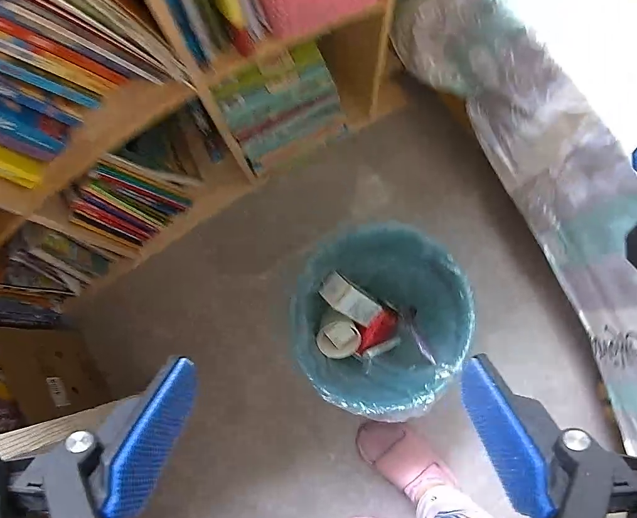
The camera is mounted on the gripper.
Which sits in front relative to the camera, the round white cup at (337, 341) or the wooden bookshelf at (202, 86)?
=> the wooden bookshelf
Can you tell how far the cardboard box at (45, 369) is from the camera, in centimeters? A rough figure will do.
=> 55 centimeters
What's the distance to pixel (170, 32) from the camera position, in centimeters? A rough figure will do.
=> 33 centimeters
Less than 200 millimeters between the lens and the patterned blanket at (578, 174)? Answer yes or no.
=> no
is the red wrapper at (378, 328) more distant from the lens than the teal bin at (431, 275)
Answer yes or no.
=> yes
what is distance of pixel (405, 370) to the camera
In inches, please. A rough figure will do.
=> 22 inches
